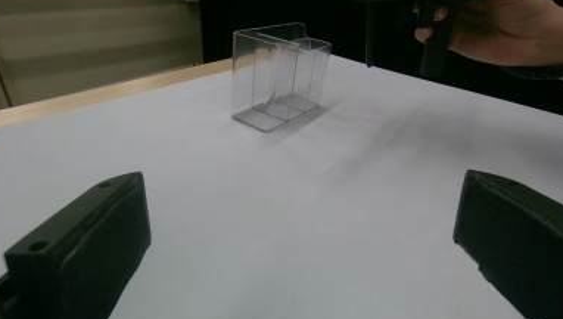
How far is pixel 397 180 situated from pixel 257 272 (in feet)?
0.58

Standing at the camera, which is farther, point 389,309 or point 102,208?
point 389,309

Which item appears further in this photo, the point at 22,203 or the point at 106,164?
the point at 106,164

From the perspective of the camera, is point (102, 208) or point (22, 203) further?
point (22, 203)

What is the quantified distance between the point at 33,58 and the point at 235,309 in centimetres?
154.2

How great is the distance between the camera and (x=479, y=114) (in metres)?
0.50

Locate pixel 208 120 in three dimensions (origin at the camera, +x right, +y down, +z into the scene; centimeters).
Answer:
(-8.7, -4.6, 37.7)

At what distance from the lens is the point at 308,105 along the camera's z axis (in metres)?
0.42

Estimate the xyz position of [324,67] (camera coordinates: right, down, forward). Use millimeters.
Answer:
(55, -118, 414)

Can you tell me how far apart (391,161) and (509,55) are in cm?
15.3

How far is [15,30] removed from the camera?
118.1 cm

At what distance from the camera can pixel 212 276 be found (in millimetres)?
198

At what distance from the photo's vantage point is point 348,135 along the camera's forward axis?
0.39 meters

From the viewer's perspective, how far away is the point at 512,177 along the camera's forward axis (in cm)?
34.9

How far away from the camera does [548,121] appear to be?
1.669ft

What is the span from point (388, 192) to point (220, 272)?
173mm

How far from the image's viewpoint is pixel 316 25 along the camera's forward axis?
42.85 inches

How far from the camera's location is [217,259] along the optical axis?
0.21 m

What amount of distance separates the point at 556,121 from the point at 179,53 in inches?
70.60

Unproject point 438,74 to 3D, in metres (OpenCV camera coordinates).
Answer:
(0.175, -0.095, 0.363)

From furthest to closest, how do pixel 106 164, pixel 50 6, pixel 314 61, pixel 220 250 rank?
pixel 50 6
pixel 314 61
pixel 106 164
pixel 220 250

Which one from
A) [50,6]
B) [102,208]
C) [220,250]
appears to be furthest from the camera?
[50,6]

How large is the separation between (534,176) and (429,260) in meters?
0.22
